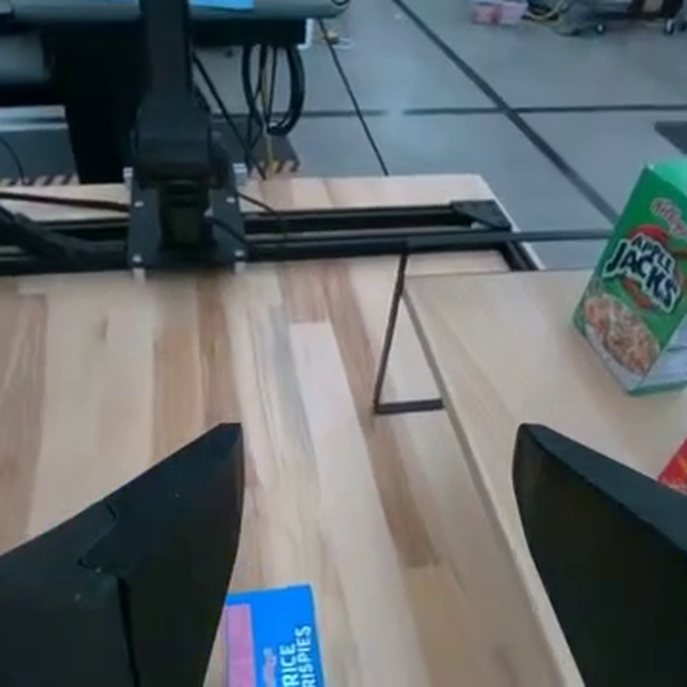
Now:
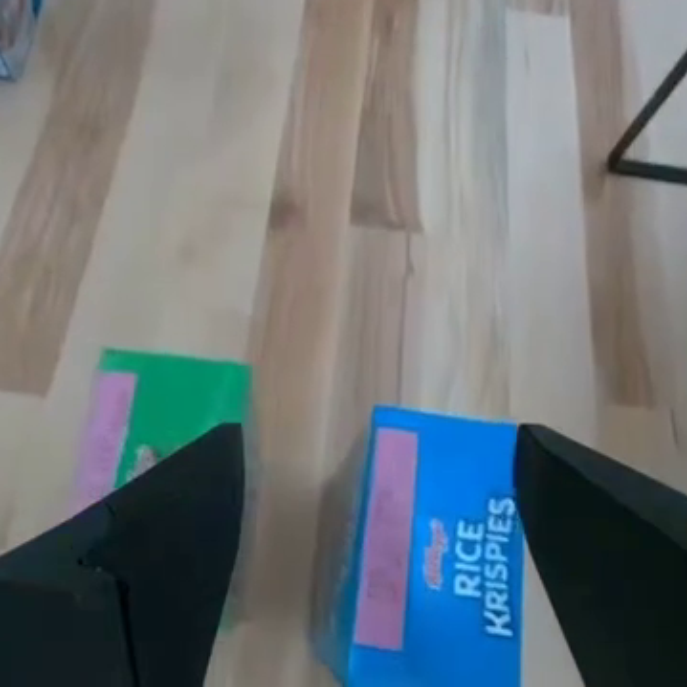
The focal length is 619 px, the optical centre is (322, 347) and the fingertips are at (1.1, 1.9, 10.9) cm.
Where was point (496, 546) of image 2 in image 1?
[304, 654]
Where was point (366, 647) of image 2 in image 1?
out of view
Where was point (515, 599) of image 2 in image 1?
[320, 681]
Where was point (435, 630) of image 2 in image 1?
out of view
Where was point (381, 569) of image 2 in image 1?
[240, 683]
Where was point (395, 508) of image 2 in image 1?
[242, 647]
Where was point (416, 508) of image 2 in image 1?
[254, 644]
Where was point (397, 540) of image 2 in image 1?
[245, 666]
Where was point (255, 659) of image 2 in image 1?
out of view
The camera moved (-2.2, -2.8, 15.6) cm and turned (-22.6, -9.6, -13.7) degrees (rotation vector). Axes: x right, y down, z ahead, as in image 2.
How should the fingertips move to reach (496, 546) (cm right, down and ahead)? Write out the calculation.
Same point in image 1: (304, 654)
Lens distortion: small
With the camera's turn undone = (304, 654) rotated by (22.6, 9.6, 13.7) degrees = (367, 390)
Disparity in y = 390 - 546 = -156 px
Pixels from centre = 390 - 347 = 43 px
Depth = (focal length * move down - pixels from centre * move ahead) / disparity = (619 * (-2.8) - 43 * 15.6) / (-156) = (-1733.2 - 670.8) / (-156) = -2404 / (-156) = 15.4 cm
Right of the camera = (x - centre x) * depth / focal length = (496 - 322) * 15.4 / 619 = 4.3 cm
Down from the camera = (y - centre y) * depth / focal length = (546 - 347) * 15.4 / 619 = 5.0 cm
Offset = (right, down, depth) - fingertips = (4.3, 5.0, 15.4) - (1.1, 1.9, 10.9) = (3.2, 3.1, 4.5) cm
Between the fingers? no
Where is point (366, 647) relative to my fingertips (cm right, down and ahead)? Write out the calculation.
Same point in image 1: out of view, so can't triangulate
Estimated depth: about 14.7 cm
Right of the camera = (x - centre x) * depth / focal length = (366 - 322) * 14.7 / 619 = 1.0 cm
Down from the camera = (y - centre y) * depth / focal length = (647 - 347) * 14.7 / 619 = 7.1 cm
Offset = (right, down, depth) - fingertips = (1.0, 7.1, 14.7) - (1.1, 1.9, 10.9) = (-0.1, 5.2, 3.8) cm
Between the fingers? no
